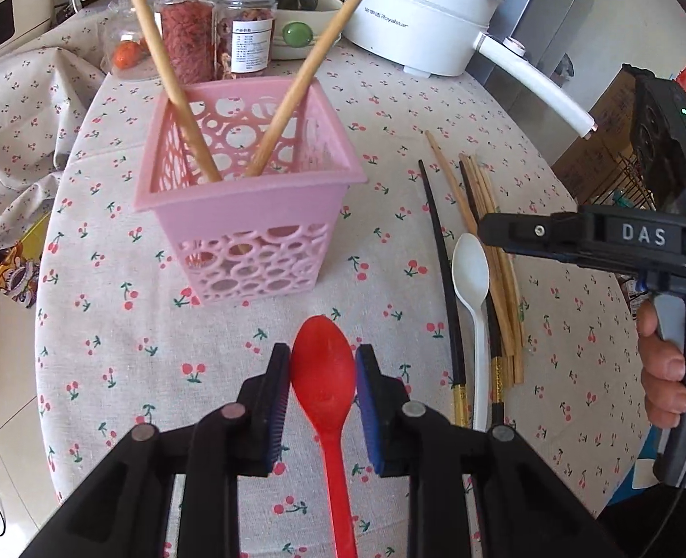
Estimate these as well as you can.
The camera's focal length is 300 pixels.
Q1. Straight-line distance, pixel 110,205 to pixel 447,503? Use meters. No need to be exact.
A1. Roughly 0.25 meters.

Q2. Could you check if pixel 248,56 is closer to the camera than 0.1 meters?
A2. no

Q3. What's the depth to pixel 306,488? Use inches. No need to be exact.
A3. Close to 5 inches.

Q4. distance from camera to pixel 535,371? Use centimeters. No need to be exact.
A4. Looks like 19 centimeters.

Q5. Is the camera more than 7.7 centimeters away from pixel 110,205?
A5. yes

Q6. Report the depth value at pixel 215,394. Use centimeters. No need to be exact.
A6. 14 centimeters from the camera.

